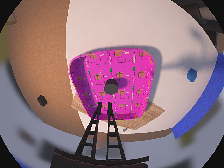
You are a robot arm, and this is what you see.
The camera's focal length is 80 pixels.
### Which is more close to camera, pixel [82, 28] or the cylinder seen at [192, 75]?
pixel [82, 28]

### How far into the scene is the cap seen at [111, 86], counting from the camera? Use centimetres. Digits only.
20.8

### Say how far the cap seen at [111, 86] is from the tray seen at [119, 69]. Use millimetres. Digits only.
53

